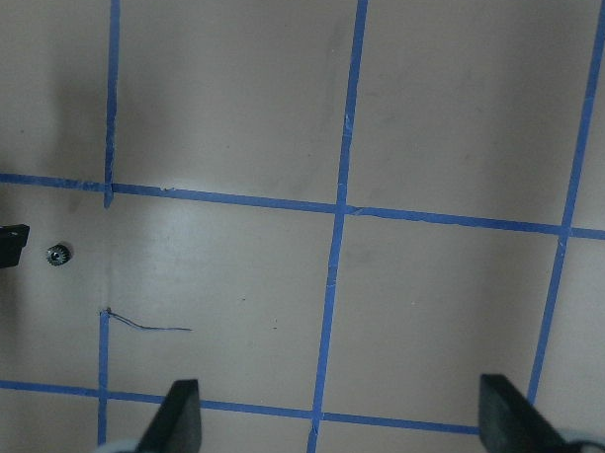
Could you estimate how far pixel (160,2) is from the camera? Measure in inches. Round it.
approx. 18 inches
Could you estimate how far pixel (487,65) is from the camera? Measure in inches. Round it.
approx. 18 inches
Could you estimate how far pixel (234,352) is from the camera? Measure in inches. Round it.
approx. 20 inches
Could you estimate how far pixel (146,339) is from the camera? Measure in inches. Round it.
approx. 20 inches
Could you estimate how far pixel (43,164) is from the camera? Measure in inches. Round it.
approx. 19 inches
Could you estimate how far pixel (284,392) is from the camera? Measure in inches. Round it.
approx. 21 inches
